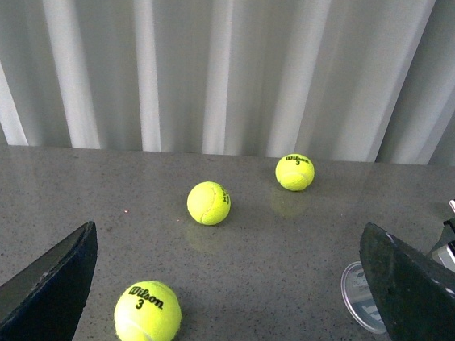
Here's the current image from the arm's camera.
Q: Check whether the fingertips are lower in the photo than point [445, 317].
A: no
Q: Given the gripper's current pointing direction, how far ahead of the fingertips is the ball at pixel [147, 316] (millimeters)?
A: 118 millimeters
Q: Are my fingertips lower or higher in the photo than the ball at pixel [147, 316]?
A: higher
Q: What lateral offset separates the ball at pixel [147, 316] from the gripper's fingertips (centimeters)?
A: 5.6 centimeters to the left
